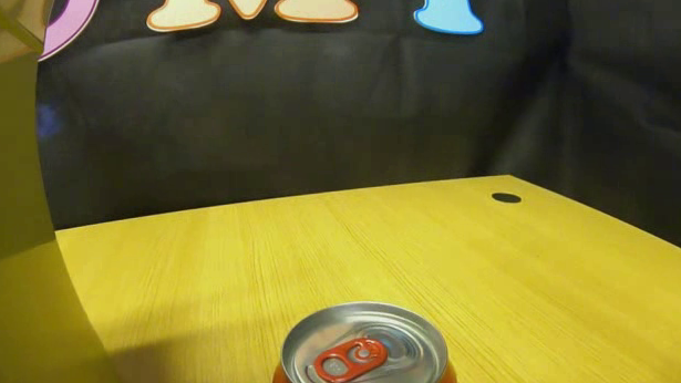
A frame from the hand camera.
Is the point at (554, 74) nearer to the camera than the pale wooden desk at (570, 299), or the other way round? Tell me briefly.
The pale wooden desk at (570, 299) is closer.
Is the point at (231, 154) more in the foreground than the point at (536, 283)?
no
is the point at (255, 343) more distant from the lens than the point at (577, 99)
no
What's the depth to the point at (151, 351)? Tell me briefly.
23.0 centimetres from the camera.
